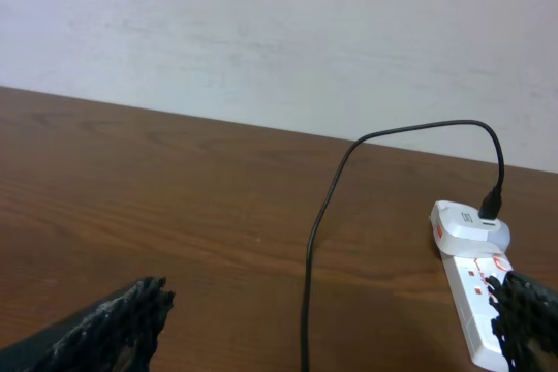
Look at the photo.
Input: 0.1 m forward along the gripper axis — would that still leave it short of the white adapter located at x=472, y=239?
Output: yes
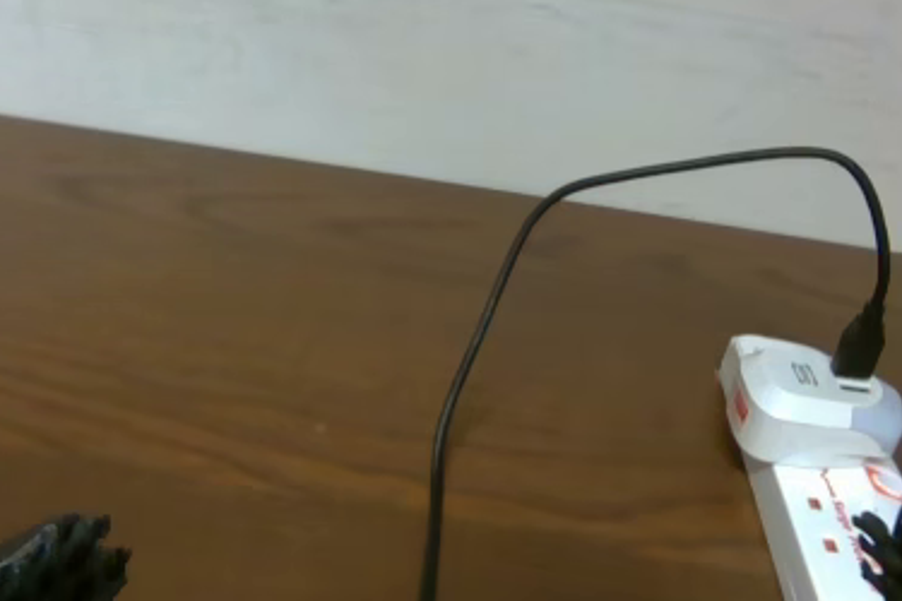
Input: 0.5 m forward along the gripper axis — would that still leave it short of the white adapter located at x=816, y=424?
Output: no
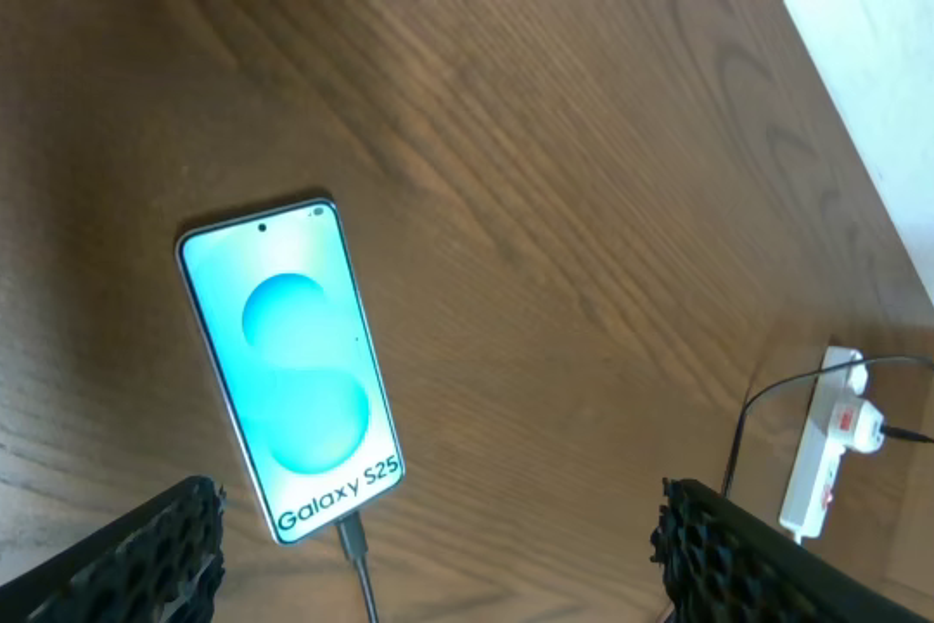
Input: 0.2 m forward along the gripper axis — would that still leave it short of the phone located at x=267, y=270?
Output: no
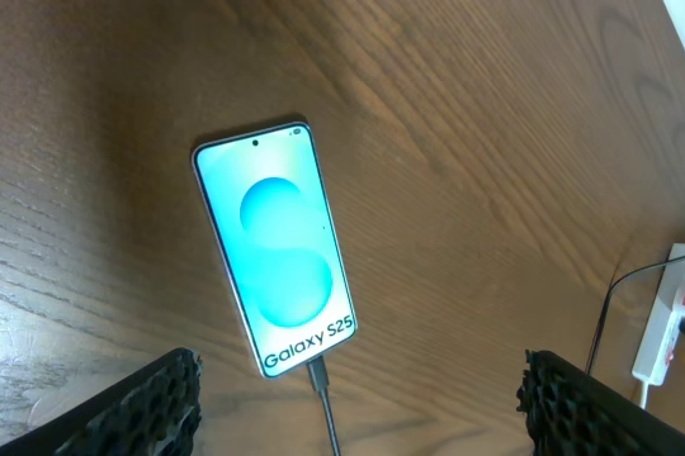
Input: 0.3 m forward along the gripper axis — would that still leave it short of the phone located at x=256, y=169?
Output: no
